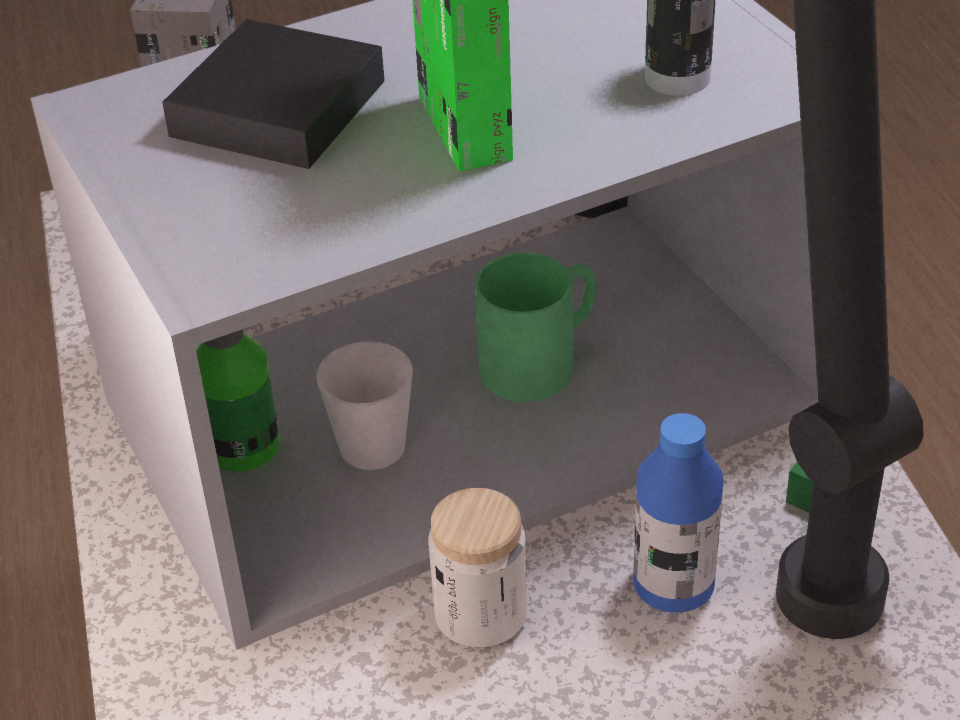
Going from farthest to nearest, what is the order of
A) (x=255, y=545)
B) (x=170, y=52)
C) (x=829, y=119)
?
(x=170, y=52) → (x=255, y=545) → (x=829, y=119)

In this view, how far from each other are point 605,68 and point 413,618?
419 millimetres

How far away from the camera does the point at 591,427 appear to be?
133.6 centimetres

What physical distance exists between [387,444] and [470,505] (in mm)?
156

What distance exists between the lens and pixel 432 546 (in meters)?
1.15

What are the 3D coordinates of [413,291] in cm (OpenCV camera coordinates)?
(-5.8, -6.0, 147.2)

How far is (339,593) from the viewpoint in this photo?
1.22m

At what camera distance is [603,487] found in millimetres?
1288

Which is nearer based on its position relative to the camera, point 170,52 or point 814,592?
point 814,592

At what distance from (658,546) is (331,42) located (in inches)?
16.60

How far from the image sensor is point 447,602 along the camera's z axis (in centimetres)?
116.5

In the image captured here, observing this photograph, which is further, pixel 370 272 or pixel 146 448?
pixel 146 448

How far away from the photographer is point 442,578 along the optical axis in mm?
1152

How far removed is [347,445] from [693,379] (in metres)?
0.29

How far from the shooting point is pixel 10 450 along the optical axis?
2.57 meters

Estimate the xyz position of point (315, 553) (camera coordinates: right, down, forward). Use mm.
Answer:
(-122, 143, 1247)

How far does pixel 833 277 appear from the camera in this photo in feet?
3.35
